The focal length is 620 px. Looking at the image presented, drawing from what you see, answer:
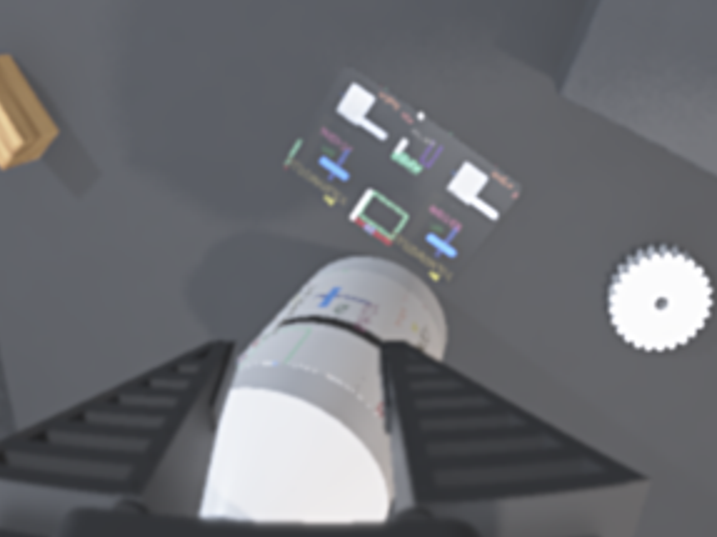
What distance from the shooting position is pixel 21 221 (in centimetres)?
31.9

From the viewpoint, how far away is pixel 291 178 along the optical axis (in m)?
0.261

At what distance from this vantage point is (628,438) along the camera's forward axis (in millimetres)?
262

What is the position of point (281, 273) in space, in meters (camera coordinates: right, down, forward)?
(-0.035, 0.002, 0.280)

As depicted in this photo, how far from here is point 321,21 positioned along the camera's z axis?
232 mm

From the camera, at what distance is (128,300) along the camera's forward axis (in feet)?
1.031

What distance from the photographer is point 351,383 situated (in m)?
0.183

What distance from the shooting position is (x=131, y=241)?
0.299m

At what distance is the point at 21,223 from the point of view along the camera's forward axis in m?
0.320
